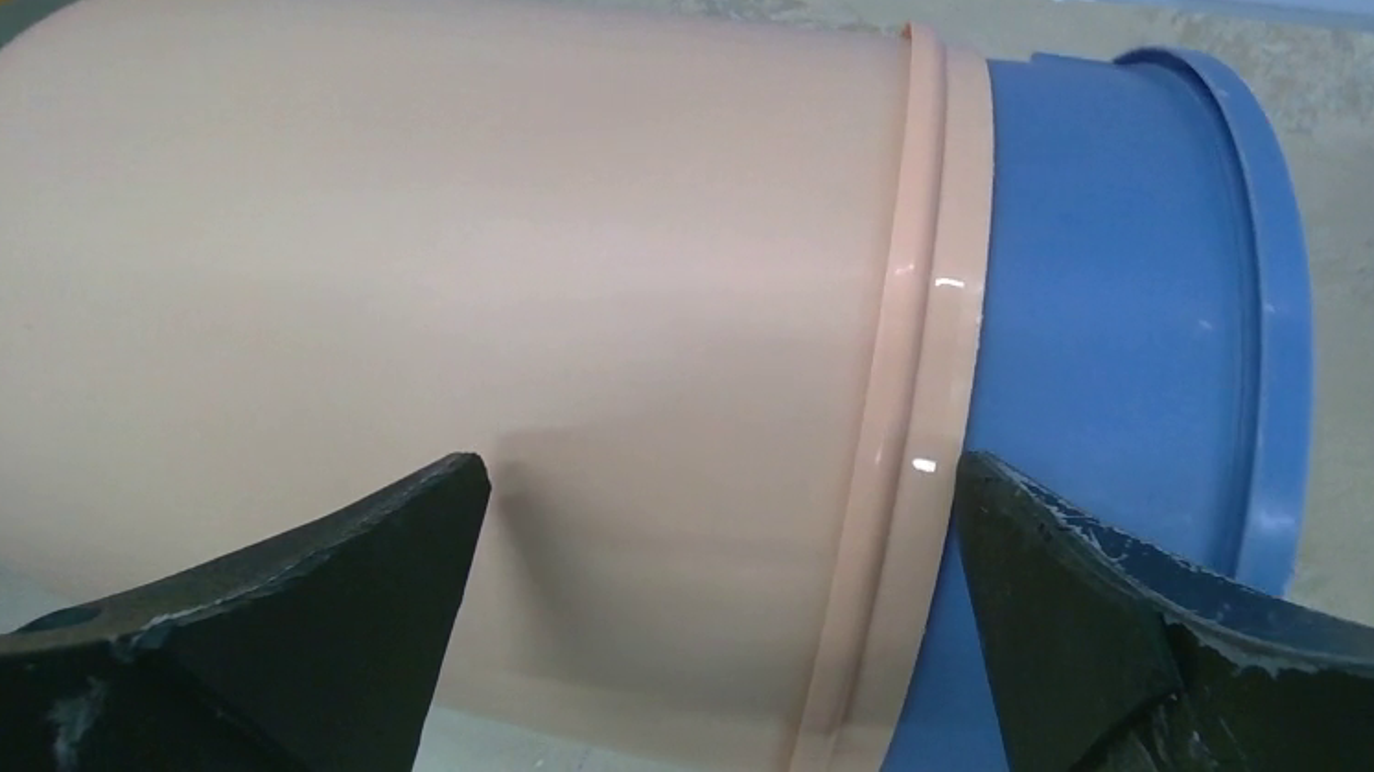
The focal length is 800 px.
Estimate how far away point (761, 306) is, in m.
0.148
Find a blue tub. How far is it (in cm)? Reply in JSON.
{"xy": [1142, 389], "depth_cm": 14.8}
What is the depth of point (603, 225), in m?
0.153
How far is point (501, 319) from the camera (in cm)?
15.1
